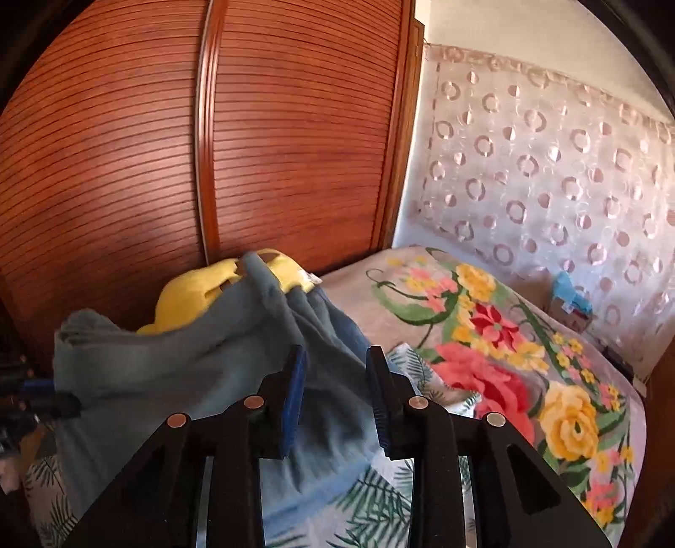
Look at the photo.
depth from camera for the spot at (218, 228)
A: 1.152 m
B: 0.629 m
B: 0.629 m
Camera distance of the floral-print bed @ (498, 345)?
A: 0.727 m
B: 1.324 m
A: 0.727 m
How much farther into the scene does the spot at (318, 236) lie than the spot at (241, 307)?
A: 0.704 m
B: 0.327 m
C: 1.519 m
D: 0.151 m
A: 0.704 m
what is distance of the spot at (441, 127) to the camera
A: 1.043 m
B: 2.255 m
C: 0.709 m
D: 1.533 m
D: 1.533 m
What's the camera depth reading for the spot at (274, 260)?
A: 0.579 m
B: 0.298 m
A: 0.579 m
